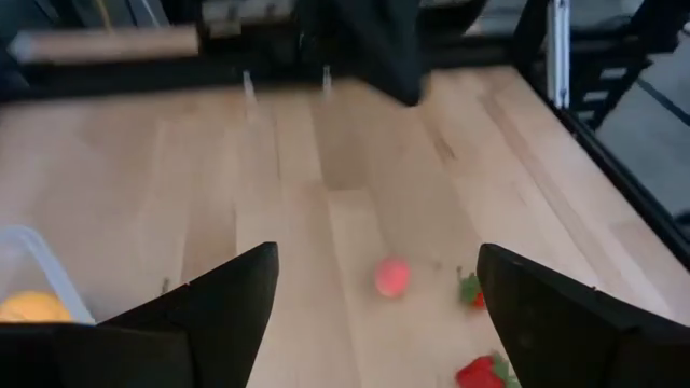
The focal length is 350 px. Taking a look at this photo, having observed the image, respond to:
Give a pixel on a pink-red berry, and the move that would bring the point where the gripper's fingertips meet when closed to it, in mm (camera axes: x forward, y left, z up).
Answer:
(394, 276), offset (187, -29, -48)

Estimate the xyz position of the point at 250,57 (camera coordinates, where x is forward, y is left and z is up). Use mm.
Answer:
(492, 138, 198)

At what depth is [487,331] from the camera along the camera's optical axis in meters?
0.289

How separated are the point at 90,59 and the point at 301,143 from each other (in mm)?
352

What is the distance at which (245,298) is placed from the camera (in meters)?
0.080

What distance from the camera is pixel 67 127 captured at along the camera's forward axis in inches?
16.73

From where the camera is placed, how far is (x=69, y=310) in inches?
8.34

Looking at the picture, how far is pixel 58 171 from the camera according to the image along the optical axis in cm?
38.0

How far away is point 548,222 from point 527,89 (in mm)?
245

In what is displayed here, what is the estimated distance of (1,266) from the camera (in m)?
0.307

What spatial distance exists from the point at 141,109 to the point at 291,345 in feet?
1.202

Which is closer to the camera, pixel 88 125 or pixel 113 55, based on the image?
pixel 88 125

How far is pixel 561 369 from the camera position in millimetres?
70

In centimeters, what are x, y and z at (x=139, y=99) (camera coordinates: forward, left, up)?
(46.3, 27.9, 13.1)

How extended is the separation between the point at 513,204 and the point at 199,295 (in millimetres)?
370

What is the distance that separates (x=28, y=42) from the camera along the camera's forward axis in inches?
20.58

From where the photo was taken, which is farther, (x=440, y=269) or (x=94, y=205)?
(x=94, y=205)

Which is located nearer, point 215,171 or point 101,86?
point 215,171
